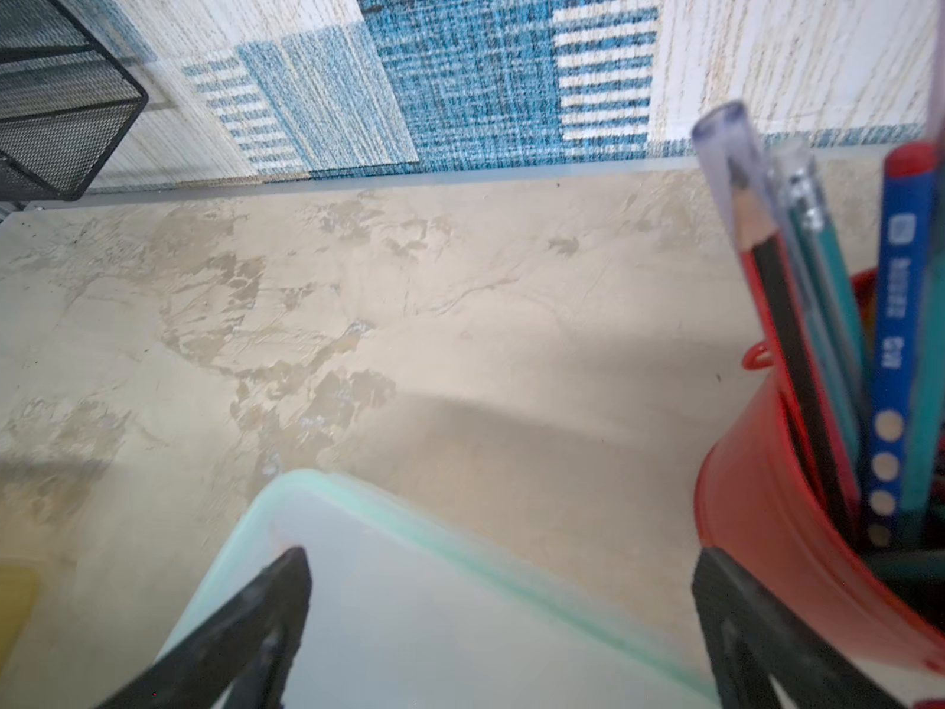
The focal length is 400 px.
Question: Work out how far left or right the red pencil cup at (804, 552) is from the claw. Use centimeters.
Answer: 7.4 cm to the right.

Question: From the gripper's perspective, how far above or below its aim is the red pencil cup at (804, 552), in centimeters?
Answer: 0.2 cm up.

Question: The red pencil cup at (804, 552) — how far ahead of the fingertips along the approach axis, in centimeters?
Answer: 0.6 cm.

